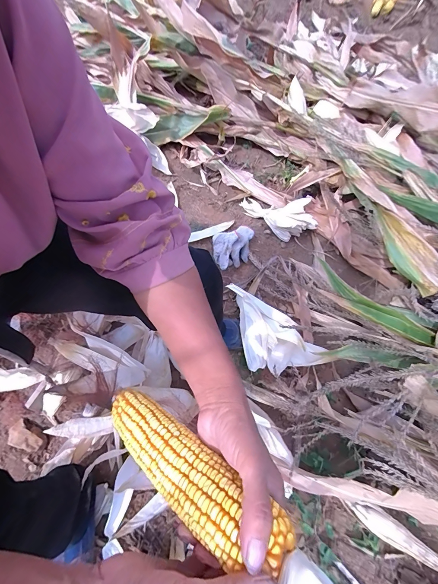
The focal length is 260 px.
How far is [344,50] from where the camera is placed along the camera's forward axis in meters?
1.109

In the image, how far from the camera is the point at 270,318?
74.4cm

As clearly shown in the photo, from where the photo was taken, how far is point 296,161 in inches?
39.74

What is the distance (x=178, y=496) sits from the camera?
20.6 centimetres

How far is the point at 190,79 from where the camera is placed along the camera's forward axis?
1.235 m

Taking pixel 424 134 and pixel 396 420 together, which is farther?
pixel 424 134

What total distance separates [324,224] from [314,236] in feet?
0.169

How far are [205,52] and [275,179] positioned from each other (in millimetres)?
476

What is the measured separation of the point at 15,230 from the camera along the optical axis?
23.2 cm

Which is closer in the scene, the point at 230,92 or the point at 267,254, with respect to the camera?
the point at 267,254

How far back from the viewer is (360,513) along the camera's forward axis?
561mm

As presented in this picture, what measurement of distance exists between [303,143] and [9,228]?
41.51 inches

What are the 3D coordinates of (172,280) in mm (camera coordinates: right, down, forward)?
(-48, -11, 268)

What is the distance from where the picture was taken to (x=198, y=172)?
1025mm

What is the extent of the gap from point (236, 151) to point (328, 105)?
38.3cm

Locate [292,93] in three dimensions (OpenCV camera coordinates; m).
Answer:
(0.275, -0.738, 0.969)

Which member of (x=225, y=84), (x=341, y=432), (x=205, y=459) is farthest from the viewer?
(x=225, y=84)

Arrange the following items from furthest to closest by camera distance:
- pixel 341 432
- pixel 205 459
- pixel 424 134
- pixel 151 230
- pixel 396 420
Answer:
pixel 424 134, pixel 396 420, pixel 341 432, pixel 151 230, pixel 205 459

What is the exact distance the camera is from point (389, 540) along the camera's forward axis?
1.784 feet

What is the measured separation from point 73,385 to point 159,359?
222mm

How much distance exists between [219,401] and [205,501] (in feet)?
0.238

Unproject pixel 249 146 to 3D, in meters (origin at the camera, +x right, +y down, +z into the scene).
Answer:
(0.127, -0.598, 1.067)

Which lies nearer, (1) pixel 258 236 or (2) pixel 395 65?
(1) pixel 258 236
